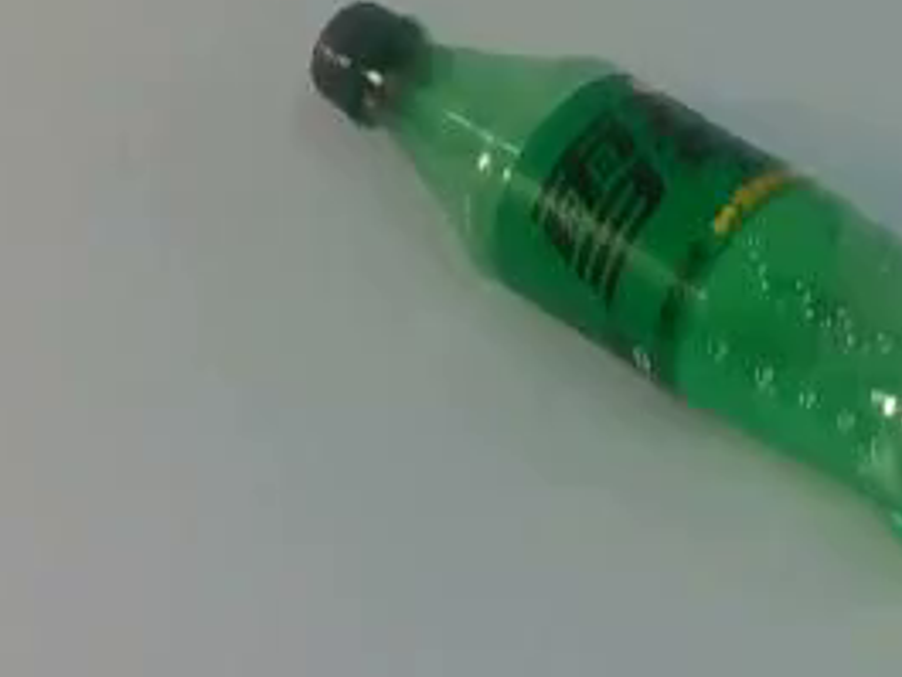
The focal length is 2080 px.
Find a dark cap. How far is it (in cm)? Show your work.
Position in the image: (372, 45)
Edge pixels: (334, 103), (391, 10)
Apparent size = √((391 − 334)² + (103 − 10)²) = 109 px
True size ≈ 2.9 cm
Depth = focal length × true size ÷ apparent size = 2080 × 2.9 ÷ 109 = 55.3 cm
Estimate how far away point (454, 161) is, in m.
0.52
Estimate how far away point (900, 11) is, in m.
0.60
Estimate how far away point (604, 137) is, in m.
0.49
